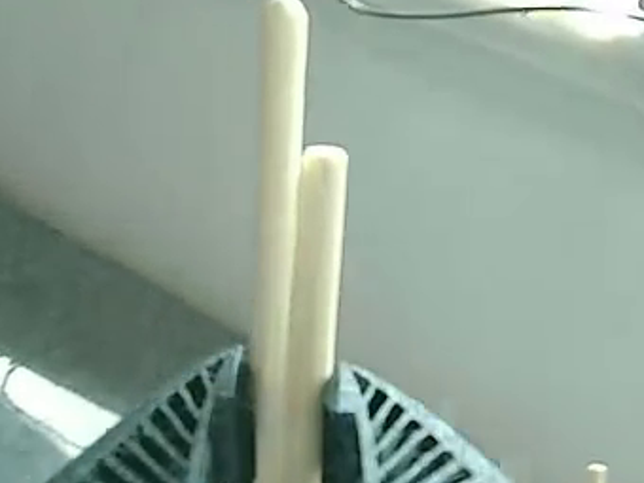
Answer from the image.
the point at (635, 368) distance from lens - 433 mm
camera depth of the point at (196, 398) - 124 mm
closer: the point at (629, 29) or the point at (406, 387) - the point at (629, 29)
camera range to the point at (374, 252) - 499 mm
